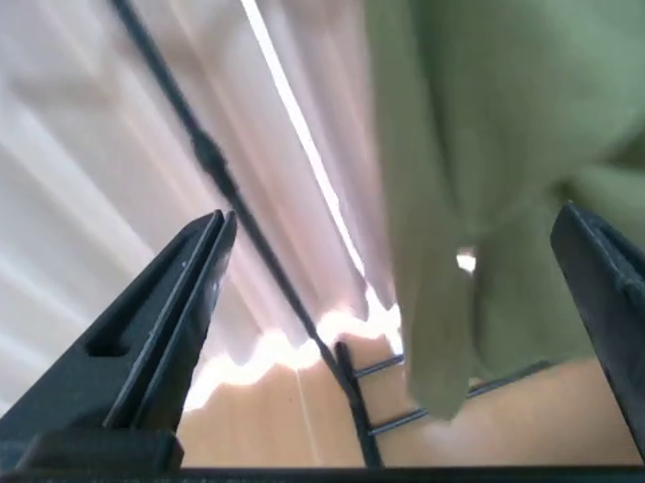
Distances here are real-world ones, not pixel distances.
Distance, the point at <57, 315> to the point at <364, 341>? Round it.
approximately 29 inches

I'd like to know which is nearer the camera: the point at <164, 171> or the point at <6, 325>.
the point at <164, 171>

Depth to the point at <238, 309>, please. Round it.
approximately 42 inches

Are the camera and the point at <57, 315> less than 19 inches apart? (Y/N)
N

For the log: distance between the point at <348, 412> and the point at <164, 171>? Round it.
approximately 28 inches

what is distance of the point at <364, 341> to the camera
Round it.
approximately 48 inches

